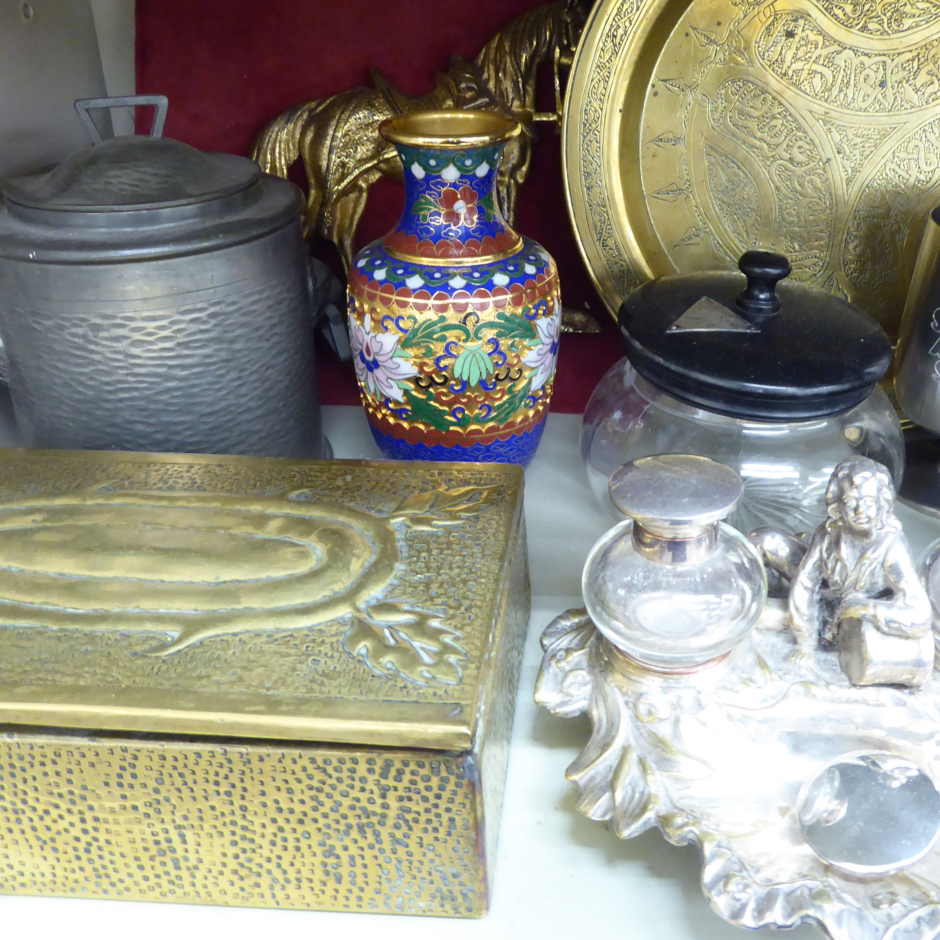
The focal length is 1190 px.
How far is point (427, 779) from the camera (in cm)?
36.9
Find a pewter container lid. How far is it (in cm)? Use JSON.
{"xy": [134, 204], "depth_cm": 48.0}
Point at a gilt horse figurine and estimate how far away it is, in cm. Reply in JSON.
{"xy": [464, 85], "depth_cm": 60.6}
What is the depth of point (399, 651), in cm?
39.2
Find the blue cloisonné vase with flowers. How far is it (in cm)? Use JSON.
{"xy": [454, 302], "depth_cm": 51.2}
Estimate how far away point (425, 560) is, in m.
0.43
